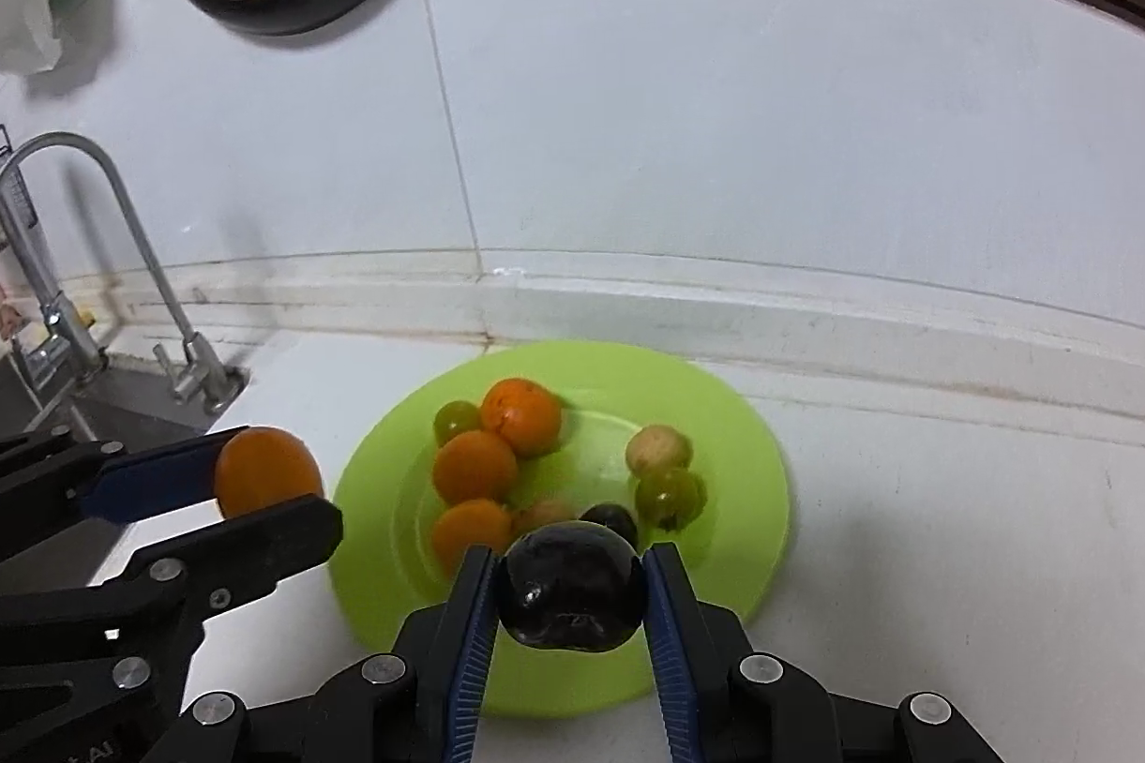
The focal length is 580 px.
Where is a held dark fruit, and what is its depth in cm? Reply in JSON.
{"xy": [571, 586], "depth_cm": 10.7}
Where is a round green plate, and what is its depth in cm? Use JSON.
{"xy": [737, 529], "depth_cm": 24.1}
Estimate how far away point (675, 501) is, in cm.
24.7
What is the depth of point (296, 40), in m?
0.287
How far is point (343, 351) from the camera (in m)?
0.413
